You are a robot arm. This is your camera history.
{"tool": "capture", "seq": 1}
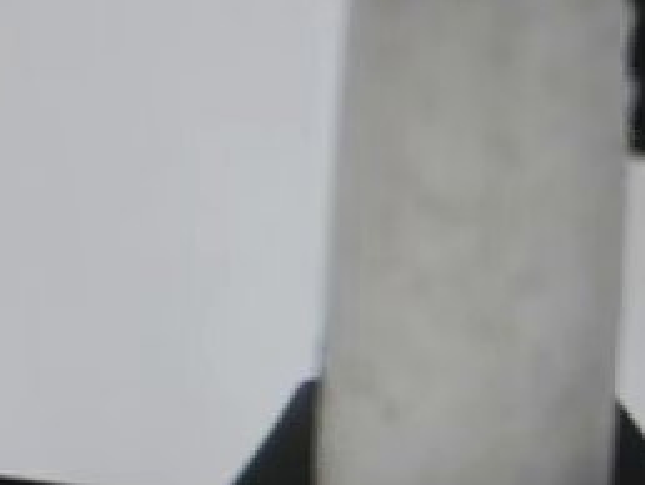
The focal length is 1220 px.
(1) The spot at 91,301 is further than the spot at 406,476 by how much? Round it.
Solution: Approximately 0.18 metres.
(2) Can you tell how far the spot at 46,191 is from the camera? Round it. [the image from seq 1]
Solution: Maybe 0.25 metres.
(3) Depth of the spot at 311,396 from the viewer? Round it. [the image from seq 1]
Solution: That's 0.11 metres.
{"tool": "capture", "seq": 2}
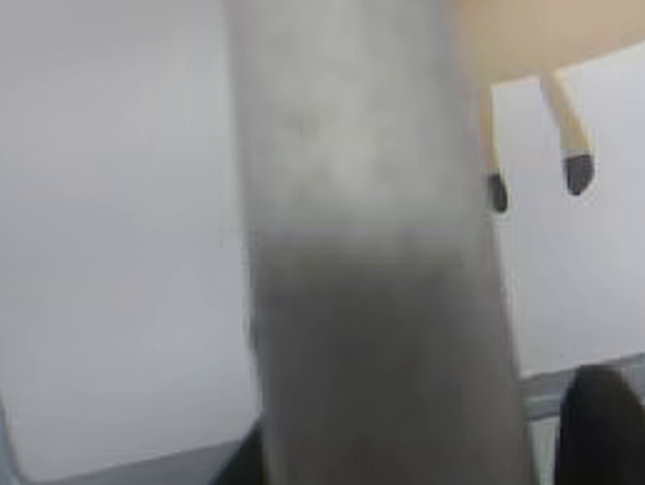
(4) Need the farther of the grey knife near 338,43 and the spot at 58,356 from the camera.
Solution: The spot at 58,356 is the farther one.
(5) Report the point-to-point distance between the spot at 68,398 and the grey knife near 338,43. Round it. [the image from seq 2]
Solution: About 0.17 metres, straight-line.
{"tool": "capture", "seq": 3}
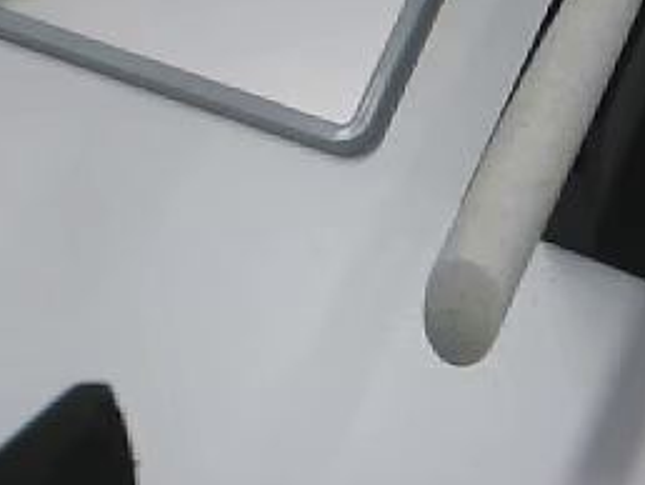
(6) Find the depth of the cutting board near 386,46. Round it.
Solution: Roughly 0.43 metres from the viewpoint.
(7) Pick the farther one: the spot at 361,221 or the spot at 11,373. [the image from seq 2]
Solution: The more distant is the spot at 11,373.
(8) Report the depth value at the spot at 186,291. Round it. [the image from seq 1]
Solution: About 0.26 metres.
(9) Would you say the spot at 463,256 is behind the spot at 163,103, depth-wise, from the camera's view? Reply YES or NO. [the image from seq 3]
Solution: NO
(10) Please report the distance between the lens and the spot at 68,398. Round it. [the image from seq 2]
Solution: Its depth is about 0.25 metres.
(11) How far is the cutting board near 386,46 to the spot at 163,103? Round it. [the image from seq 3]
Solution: 0.08 metres
